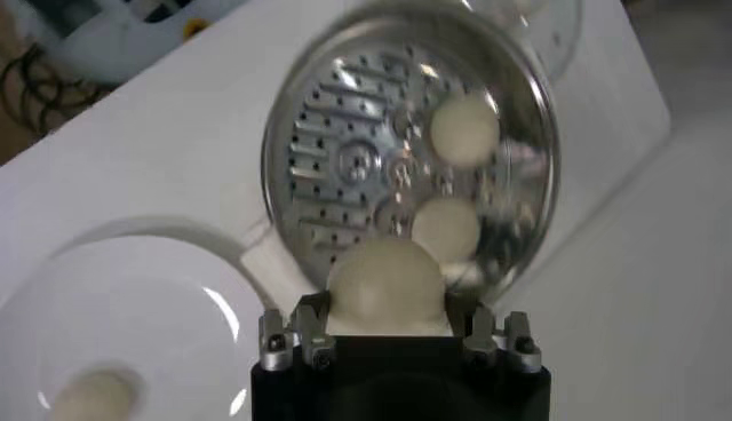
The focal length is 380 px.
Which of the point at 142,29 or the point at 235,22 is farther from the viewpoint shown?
the point at 142,29

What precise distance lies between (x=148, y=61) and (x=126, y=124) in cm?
52.8

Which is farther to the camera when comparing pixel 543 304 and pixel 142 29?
pixel 142 29

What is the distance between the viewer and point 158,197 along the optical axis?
46.5 centimetres

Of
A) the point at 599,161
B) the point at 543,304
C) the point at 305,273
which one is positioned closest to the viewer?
the point at 305,273

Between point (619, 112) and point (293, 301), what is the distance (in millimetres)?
682

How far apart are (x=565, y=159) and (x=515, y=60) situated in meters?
0.362

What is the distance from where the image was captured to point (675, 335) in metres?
0.442

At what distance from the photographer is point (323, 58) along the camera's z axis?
0.346 m

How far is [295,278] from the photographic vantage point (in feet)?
1.061

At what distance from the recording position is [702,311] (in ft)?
1.457

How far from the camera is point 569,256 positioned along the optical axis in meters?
0.650

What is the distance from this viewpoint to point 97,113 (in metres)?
0.438

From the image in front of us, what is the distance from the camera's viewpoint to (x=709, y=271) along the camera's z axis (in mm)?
477

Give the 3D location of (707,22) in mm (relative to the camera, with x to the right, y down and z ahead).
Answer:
(931, -524, 1030)

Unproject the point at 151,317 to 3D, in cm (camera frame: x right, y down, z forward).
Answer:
(-27.6, 13.3, 46.9)

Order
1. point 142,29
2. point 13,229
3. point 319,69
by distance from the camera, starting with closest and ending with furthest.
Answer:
point 319,69
point 13,229
point 142,29

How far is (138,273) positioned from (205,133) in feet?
0.627

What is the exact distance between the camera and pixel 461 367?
0.146 metres

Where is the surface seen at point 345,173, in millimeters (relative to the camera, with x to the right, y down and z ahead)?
(-25, -40, 385)

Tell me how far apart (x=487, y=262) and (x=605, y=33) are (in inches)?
21.30

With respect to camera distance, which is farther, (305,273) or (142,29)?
(142,29)

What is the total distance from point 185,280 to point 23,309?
16.7 centimetres
